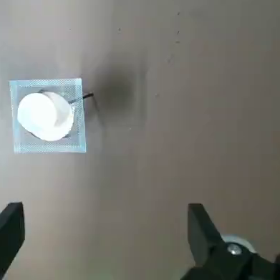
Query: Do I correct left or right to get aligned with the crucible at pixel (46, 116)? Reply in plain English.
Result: In this image, the crucible at pixel (46, 116) sits on the gripper's left.
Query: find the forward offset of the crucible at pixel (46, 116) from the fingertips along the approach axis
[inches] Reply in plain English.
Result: Projected onto the approach axis, the distance from the fingertips to the crucible at pixel (46, 116) comes to 12 in.
